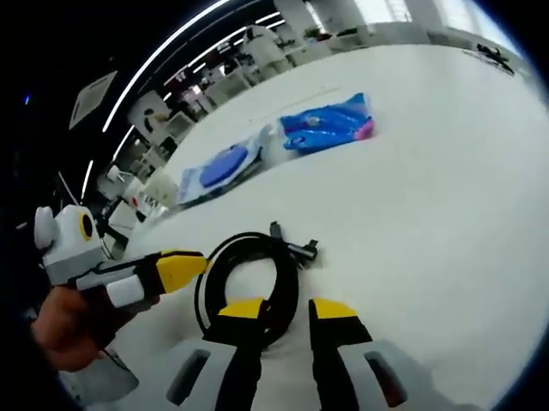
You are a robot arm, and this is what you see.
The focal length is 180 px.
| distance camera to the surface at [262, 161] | 27.0 cm |
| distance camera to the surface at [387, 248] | 12.1 cm |
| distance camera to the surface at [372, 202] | 14.8 cm |
